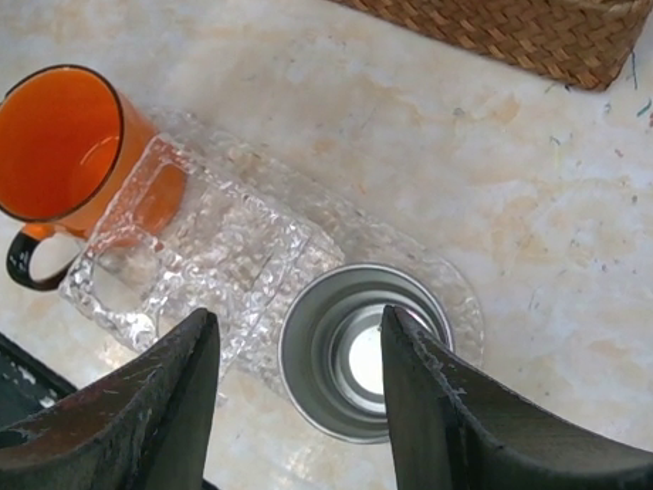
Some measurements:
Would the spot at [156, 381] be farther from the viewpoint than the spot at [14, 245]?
No.
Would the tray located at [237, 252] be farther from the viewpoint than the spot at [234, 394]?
No.
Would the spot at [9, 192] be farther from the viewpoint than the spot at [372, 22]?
No.
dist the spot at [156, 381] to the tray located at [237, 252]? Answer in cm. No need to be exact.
Straight line: 20 cm.
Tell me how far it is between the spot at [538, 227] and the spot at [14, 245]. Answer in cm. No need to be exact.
About 29 cm, straight-line.
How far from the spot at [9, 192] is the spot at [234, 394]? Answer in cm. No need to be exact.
It's about 17 cm.
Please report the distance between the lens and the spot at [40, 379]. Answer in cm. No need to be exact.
Maybe 39 cm.
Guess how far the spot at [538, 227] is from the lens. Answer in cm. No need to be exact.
It's about 35 cm away.
